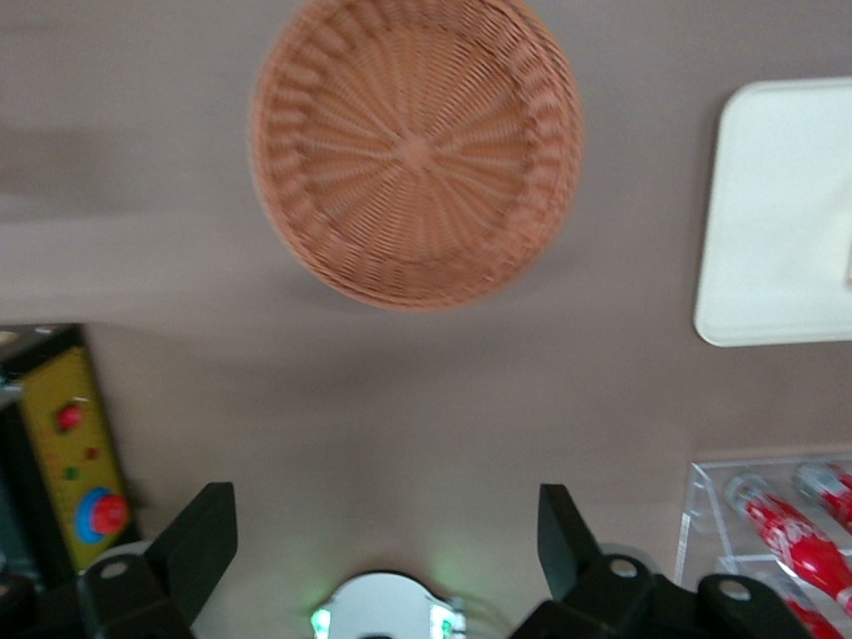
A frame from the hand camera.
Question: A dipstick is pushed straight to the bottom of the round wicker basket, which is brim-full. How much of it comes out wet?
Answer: ~1.9 inches

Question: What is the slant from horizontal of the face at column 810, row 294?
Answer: ~0 deg

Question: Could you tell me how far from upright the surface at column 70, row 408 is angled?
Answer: ~4 deg

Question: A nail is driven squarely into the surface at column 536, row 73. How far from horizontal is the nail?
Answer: ~30 deg

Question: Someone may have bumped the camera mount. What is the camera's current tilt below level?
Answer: ~72 deg

